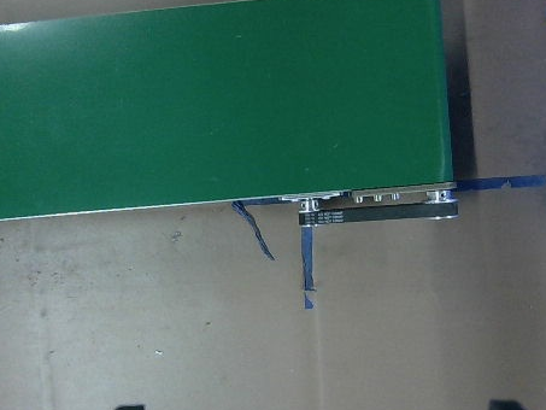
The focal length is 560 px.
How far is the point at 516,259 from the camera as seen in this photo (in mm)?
495

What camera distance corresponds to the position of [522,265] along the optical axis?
19.49 inches

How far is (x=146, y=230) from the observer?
505 mm

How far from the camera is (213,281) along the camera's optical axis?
0.505 m

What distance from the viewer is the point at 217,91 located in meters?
0.427

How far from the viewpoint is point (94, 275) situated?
0.508 meters

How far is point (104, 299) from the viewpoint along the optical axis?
0.508 metres

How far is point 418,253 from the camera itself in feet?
1.632

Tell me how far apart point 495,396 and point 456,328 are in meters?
0.071

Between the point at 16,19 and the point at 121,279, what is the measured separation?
25.0 cm

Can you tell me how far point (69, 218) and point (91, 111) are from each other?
0.122m

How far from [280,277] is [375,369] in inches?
4.69

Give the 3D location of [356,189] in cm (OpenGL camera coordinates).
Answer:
(6.3, 1.1, -42.3)

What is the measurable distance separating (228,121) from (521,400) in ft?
1.175

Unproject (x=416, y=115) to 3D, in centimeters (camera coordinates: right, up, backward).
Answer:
(10.8, 6.7, -42.2)

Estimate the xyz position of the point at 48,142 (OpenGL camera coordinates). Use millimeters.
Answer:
(-173, 48, -433)

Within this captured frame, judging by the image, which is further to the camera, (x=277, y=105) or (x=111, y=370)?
(x=111, y=370)

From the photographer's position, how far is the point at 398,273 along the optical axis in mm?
499

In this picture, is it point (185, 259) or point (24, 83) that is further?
point (185, 259)

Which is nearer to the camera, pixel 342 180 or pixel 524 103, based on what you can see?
pixel 342 180

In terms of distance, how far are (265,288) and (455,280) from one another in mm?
169
